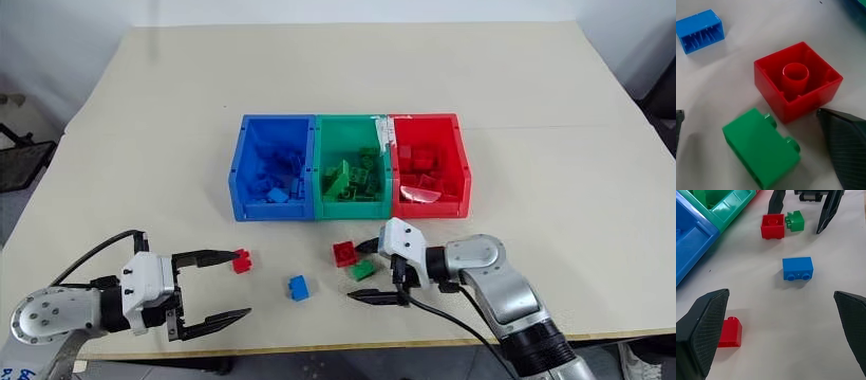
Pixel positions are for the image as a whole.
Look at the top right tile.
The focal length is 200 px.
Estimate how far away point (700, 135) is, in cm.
11.0
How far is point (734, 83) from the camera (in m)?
0.129
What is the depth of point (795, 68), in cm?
10.5
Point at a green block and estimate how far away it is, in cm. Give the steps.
Pixel: (761, 147)
Edge pixels: (741, 115), (785, 173)
Span in the image = √((785 − 741)² + (173 − 115)²) = 73 px
True span ≈ 3.3 cm
Depth = focal length × true span ÷ span in the image = 200 × 3.3 ÷ 73 = 9.0 cm
